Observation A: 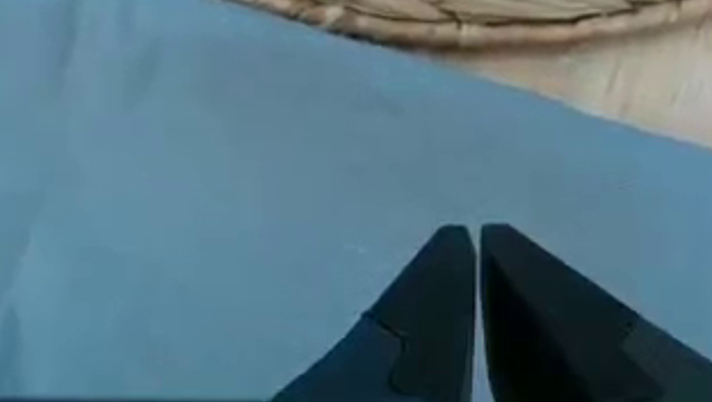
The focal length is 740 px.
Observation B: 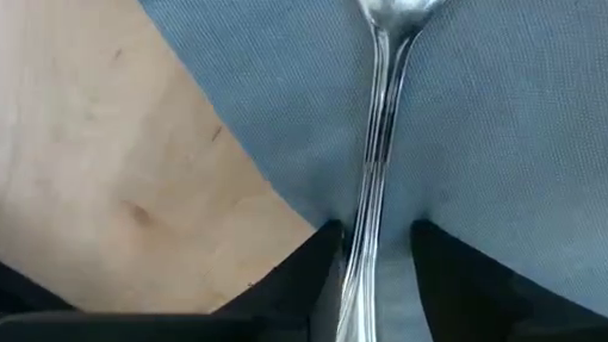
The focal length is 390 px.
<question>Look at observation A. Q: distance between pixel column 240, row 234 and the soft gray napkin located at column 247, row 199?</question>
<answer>0.9cm</answer>
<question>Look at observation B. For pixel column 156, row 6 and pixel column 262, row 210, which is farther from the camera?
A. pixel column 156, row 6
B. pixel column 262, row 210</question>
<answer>B</answer>
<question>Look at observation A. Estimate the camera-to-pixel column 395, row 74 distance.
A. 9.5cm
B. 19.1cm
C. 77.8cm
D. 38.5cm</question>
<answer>B</answer>
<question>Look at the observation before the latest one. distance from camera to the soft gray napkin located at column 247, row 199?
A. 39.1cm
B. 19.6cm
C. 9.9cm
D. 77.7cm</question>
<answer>B</answer>
